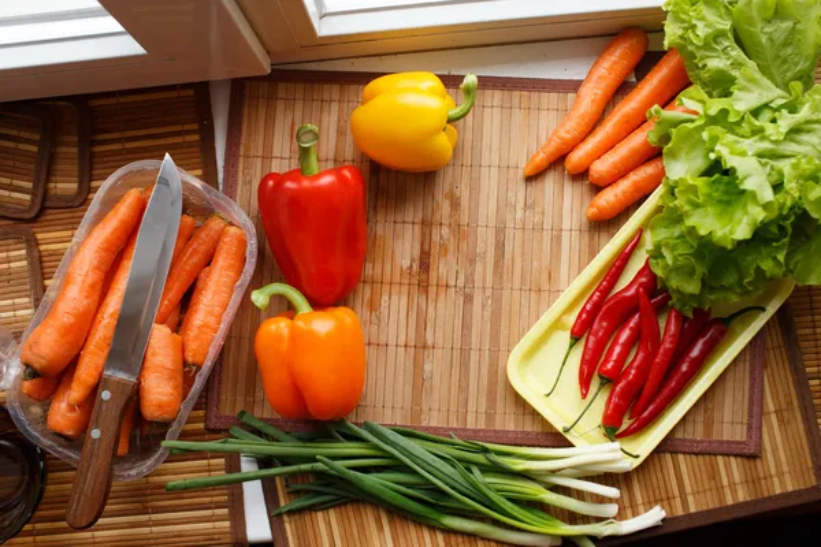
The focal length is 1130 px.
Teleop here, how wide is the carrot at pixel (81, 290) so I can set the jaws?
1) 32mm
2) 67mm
1) 32mm

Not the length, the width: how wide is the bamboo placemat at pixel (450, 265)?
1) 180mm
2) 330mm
2) 330mm

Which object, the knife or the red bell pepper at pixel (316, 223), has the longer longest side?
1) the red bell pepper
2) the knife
2) the knife

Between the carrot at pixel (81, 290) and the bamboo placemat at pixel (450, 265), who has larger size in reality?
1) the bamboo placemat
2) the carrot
1) the bamboo placemat

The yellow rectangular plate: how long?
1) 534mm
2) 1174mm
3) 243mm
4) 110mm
3) 243mm

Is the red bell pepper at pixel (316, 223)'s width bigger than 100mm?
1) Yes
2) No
2) No

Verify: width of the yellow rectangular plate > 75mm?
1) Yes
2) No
1) Yes

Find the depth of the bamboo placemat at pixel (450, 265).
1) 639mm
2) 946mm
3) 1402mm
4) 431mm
2) 946mm

